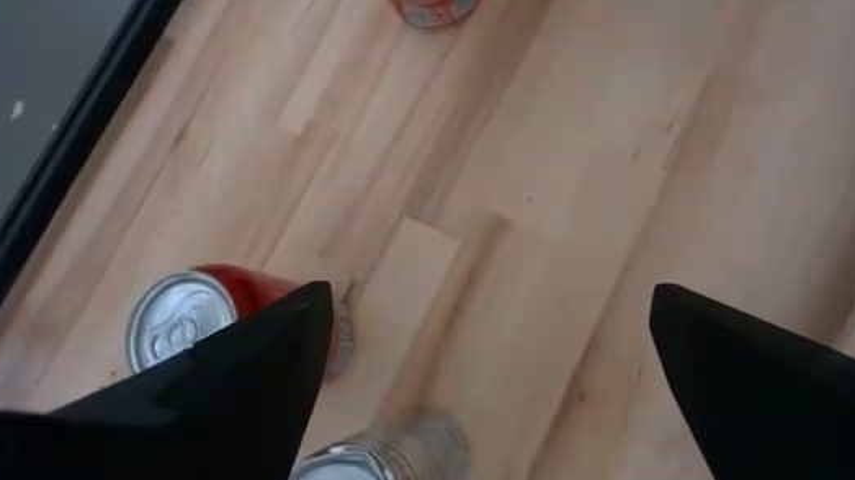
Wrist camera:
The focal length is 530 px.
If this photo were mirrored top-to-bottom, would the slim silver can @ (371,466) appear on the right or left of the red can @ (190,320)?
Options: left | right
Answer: right
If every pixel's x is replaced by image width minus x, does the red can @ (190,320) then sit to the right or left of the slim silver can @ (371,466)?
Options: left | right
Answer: right
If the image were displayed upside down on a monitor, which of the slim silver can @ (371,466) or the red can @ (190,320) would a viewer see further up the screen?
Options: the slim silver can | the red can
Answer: the slim silver can
